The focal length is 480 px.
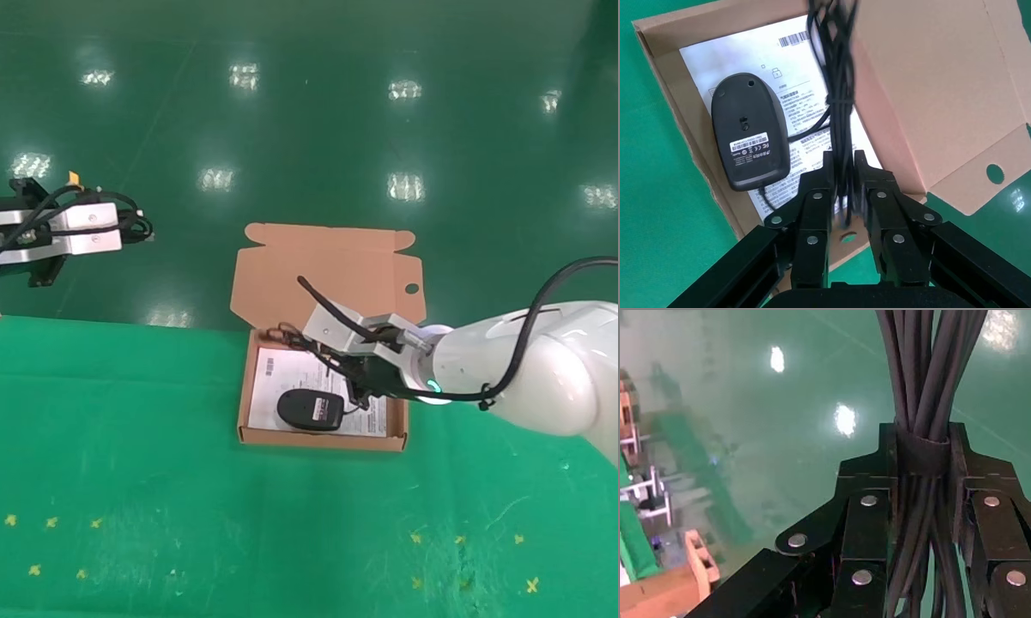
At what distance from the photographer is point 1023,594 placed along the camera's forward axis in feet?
0.294

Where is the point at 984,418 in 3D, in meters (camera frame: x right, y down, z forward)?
(0.170, -0.049, 0.494)

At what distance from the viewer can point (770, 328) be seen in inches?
35.64

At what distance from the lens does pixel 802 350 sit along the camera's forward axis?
0.816m

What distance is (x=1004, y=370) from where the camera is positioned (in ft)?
1.491

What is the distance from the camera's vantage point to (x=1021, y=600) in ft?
0.289

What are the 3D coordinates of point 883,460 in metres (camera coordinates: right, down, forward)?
(0.018, -0.001, 0.145)

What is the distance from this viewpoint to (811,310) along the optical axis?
75.4cm

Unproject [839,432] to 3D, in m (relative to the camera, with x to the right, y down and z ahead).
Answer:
(0.025, -0.052, 0.782)

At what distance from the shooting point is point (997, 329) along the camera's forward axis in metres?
0.447

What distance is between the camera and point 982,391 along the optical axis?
1.592 ft

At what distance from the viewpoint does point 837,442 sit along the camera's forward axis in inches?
31.32
